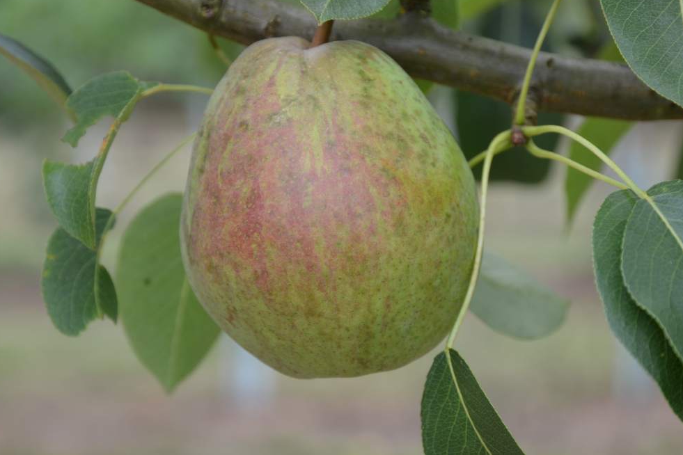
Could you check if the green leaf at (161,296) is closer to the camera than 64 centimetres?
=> yes
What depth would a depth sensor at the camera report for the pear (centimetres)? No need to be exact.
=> 33 centimetres
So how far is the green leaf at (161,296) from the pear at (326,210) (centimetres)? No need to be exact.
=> 15 centimetres
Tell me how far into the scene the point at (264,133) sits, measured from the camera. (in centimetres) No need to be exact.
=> 34 centimetres
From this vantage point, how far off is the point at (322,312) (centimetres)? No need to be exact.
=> 33 centimetres
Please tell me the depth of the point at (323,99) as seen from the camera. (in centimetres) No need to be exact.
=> 34 centimetres
